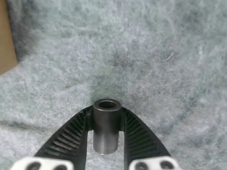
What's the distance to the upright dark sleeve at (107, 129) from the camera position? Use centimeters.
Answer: Roughly 10.7 cm.
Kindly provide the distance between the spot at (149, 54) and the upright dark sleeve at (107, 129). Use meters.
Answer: Roughly 0.058 m in a straight line.
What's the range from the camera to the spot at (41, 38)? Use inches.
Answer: Close to 4.2 in.
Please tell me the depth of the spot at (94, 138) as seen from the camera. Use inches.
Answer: Close to 4.5 in.
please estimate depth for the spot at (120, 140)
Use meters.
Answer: Roughly 0.133 m from the viewpoint.
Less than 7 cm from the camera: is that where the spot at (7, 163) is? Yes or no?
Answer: No.
